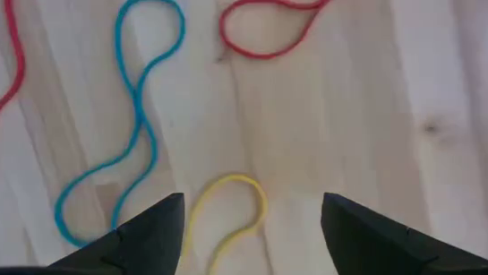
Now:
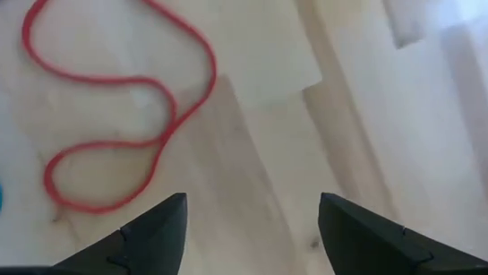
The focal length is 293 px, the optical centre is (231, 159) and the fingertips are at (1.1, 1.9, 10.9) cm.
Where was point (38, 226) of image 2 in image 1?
[205, 64]
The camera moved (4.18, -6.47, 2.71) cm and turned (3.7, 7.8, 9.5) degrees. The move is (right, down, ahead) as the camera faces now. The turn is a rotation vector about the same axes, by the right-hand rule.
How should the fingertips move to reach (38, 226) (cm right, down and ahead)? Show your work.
Match in image 1: (205, 64)
Lens distortion: small
Corrected for the turn = (205, 64) rotated by (-3.7, -7.8, -9.5) degrees = (151, 91)
Shift in y = 91 - 226 = -135 px
Pixels from centre = 91 - 159 = -68 px
Depth = (focal length * move down - pixels from centre * move ahead) / shift = (293 * (-6.47) - (-68) * 2.71) / (-135) = (-1895.71 - (-184.28)) / (-135) = -1711.43 / (-135) = 12.7 cm
Right of the camera = (x - centre x) * depth / focal length = (38 - 231) * 12.7 / 293 = -8.4 cm
Down from the camera = (y - centre y) * depth / focal length = (226 - 159) * 12.7 / 293 = 2.9 cm
From the fingertips = (right, down, depth) - fingertips = (-8.4, 2.9, 12.7) - (1.1, 1.9, 10.9) = (-9.5, 1.0, 1.8) cm
Between the fingers? no
